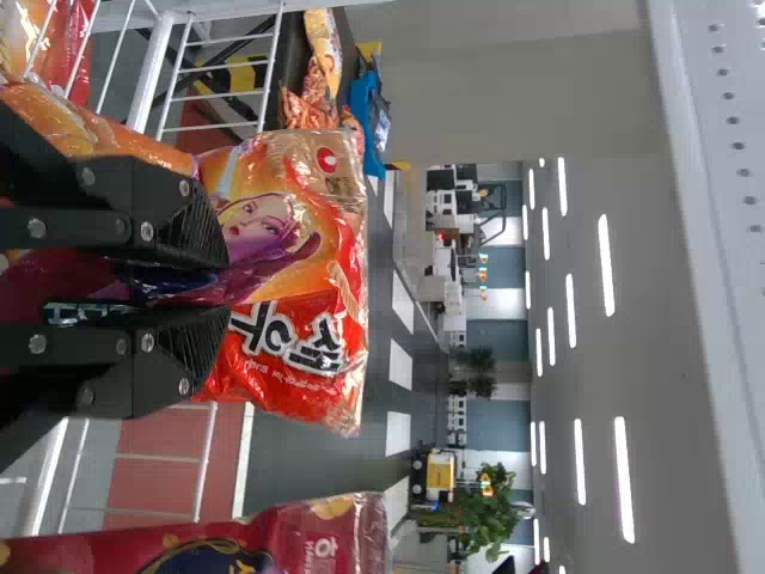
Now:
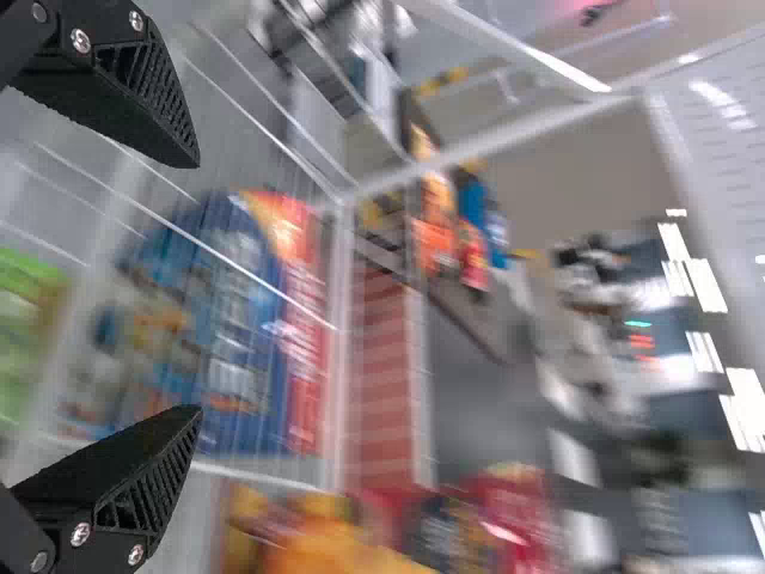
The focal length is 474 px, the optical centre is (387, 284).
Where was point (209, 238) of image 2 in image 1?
out of view
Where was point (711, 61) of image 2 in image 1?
out of view
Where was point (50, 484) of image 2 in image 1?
on the gripper
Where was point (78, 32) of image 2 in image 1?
moved
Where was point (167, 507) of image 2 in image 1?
on the gripper
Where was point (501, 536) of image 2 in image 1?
out of view
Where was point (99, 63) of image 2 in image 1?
on the gripper
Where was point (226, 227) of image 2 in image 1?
out of view
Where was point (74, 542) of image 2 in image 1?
on the gripper
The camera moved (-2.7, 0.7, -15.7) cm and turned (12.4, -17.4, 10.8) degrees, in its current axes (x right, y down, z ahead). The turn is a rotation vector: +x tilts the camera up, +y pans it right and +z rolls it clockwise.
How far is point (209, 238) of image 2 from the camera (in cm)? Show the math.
Match in image 1: out of view, so can't triangulate
Depth ≈ 47.2 cm
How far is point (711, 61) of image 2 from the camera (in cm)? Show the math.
Match in image 1: out of view, so can't triangulate
Depth ≈ 41.3 cm
